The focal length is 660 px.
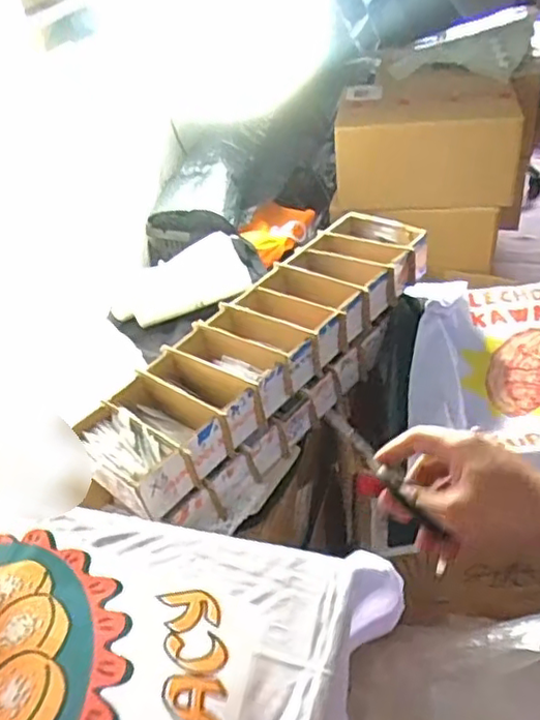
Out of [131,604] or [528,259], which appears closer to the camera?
[131,604]

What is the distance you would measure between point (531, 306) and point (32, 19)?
1.267 metres

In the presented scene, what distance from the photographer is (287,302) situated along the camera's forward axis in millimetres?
977

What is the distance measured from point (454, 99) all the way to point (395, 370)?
968 mm

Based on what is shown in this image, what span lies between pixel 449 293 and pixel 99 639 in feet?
2.745

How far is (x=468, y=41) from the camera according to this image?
172.3cm

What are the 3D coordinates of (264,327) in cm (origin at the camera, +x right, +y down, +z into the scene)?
(-0.8, -4.7, 95.8)

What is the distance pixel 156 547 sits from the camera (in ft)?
1.853

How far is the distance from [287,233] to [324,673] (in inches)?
49.61

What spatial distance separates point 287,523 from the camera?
96.8 cm

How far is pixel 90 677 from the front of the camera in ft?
1.451

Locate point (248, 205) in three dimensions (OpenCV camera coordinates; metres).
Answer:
(-0.051, -0.370, 1.598)

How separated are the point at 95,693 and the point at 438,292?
857 millimetres

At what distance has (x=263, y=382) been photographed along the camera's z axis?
2.833ft

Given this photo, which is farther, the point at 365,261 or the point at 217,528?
the point at 365,261

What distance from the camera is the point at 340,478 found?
1026 millimetres

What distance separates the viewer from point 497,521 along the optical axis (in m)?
0.434

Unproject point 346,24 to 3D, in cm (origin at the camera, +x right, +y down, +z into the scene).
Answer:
(29.9, -132.0, 263.8)

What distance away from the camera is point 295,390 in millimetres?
924

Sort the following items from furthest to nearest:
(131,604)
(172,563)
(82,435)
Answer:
(82,435), (172,563), (131,604)

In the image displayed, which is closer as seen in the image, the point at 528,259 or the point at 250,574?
the point at 250,574

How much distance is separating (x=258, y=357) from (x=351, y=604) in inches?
17.96

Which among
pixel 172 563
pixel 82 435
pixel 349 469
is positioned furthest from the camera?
pixel 349 469
